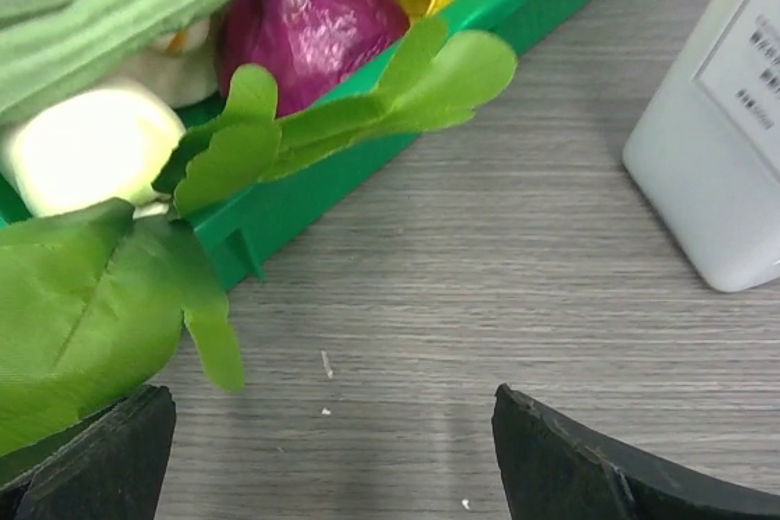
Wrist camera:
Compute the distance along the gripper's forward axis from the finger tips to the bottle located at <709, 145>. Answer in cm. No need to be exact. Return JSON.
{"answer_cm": 8}

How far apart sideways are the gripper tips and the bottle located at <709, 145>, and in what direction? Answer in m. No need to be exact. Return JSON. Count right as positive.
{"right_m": 0.12}

